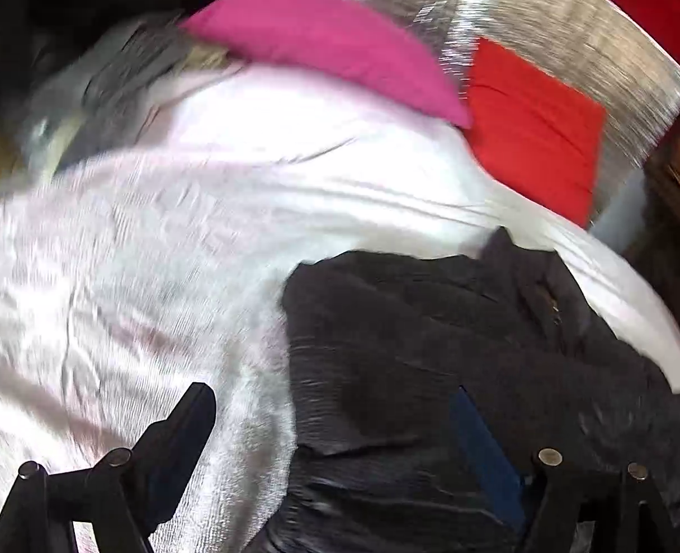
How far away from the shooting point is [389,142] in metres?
0.443

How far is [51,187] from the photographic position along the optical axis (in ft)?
0.921

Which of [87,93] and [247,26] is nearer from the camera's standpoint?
[87,93]

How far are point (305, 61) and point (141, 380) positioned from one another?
1.333 feet

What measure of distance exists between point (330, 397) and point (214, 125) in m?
0.388

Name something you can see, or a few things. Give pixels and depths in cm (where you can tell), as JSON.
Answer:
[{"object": "pink pillow", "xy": [327, 45], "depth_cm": 37.0}, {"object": "dark garment", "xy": [473, 358]}]

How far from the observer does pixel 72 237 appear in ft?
0.871

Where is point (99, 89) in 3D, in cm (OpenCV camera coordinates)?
(-26.7, -21.6, 27.5)

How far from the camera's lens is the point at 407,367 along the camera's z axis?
0.229 meters

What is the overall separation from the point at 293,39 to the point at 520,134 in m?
0.549

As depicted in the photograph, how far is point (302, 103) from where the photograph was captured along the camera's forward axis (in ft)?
1.408

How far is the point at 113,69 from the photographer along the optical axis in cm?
28.8

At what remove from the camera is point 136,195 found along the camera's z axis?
329 millimetres

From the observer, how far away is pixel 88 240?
26.9cm

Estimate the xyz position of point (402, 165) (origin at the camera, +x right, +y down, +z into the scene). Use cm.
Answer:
(8.5, -15.1, 44.5)

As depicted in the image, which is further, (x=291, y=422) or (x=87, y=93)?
(x=87, y=93)

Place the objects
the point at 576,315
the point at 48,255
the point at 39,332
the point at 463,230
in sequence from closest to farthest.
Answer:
the point at 39,332 → the point at 48,255 → the point at 576,315 → the point at 463,230

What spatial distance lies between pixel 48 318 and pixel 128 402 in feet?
0.375
